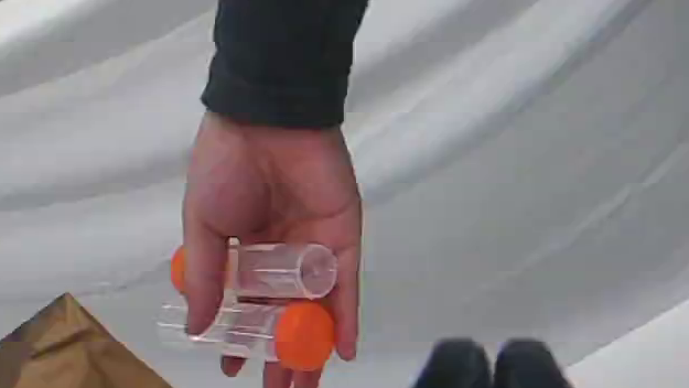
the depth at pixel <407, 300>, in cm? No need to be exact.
126 centimeters.

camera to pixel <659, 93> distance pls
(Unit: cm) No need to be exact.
114 centimeters.

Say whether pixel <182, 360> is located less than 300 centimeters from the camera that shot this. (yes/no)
Yes.

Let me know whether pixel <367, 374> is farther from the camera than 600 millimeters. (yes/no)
Yes.

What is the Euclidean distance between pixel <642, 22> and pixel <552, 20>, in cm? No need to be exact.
10 centimeters.

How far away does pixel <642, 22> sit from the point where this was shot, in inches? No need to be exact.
43 inches.

